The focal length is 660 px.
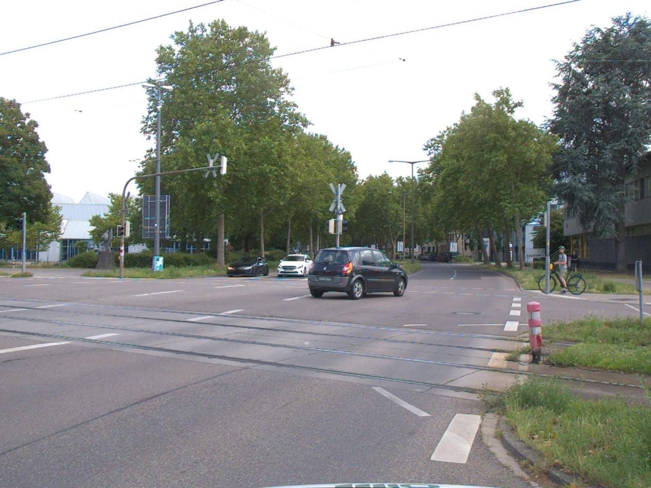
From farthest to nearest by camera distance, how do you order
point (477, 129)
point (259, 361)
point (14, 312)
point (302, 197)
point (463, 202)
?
point (463, 202) > point (302, 197) > point (477, 129) > point (14, 312) > point (259, 361)

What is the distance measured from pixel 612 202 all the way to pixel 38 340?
138 ft

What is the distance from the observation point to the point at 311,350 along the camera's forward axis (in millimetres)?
10324

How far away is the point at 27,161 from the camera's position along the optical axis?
58.8 meters

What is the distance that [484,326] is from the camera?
13532mm

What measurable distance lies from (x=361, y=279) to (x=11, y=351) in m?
12.3

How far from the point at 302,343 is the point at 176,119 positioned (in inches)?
1562

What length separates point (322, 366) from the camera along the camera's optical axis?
8818 millimetres

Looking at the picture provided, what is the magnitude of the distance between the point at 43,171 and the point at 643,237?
49239 mm

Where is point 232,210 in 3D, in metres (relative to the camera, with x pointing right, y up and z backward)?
(-8.14, 2.82, -57.80)

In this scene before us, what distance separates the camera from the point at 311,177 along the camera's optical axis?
212 ft

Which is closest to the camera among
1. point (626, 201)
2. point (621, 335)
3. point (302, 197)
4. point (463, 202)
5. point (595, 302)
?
point (621, 335)

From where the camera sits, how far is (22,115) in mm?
54834

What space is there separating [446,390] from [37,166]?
54.6 metres

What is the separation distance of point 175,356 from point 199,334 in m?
2.57

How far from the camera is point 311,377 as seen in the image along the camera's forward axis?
25.8 feet

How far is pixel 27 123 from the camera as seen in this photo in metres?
55.1

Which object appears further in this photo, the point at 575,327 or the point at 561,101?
the point at 561,101

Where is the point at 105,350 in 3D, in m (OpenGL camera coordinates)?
(-3.30, -1.53, -10.05)

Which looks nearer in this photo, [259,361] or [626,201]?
[259,361]

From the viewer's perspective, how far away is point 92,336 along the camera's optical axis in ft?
38.3

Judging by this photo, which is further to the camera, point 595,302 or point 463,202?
point 463,202

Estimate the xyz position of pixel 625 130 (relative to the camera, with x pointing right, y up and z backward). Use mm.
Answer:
(21251, 7680, -45707)
